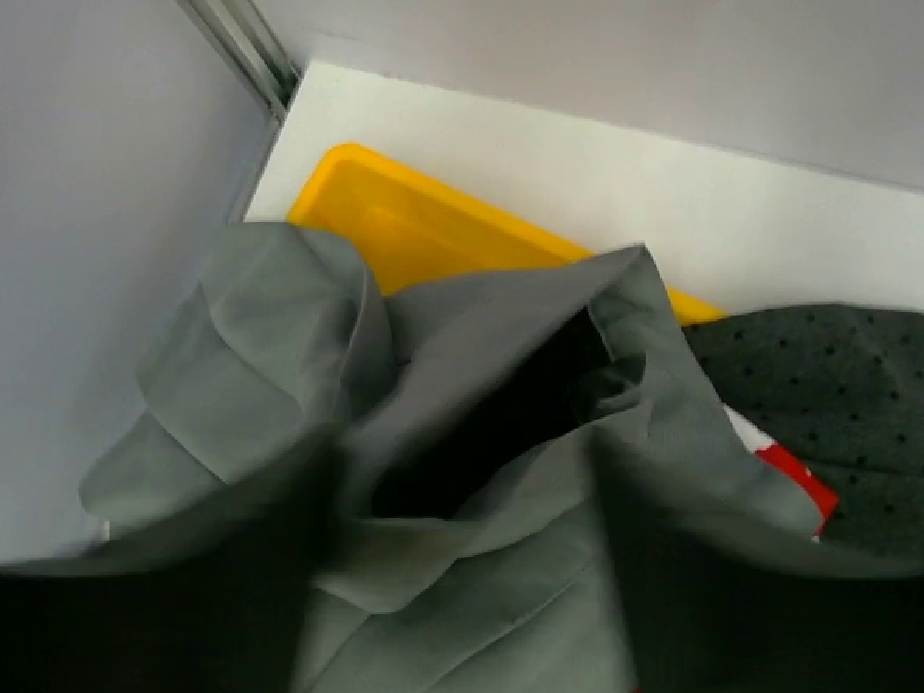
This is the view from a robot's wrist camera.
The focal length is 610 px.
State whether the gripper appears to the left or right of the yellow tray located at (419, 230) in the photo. right
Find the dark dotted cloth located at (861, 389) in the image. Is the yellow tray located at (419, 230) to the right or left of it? left
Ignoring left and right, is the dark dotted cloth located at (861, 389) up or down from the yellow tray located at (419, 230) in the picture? down
